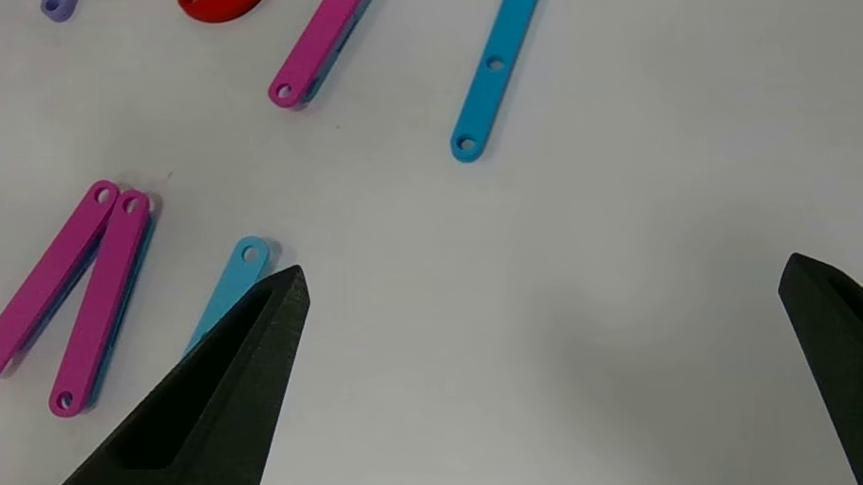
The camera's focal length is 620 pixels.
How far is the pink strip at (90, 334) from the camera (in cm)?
34.0
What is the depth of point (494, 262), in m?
0.324
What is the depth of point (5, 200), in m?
0.374
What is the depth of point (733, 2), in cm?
34.1
